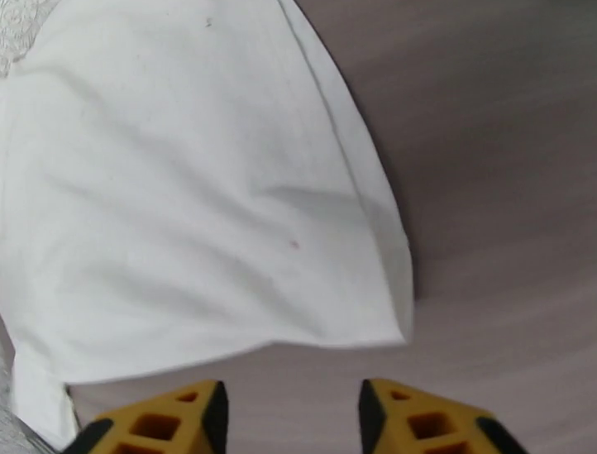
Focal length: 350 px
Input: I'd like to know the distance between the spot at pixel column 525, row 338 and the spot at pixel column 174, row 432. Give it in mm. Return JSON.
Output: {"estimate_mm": 151}
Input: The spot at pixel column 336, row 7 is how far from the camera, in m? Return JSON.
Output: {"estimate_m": 0.168}
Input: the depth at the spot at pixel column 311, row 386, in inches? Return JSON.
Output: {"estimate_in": 7.1}
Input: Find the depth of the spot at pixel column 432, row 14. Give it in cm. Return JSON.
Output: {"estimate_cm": 14.6}
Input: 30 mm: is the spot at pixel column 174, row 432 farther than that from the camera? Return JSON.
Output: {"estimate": true}
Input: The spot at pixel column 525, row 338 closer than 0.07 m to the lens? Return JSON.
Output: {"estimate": false}
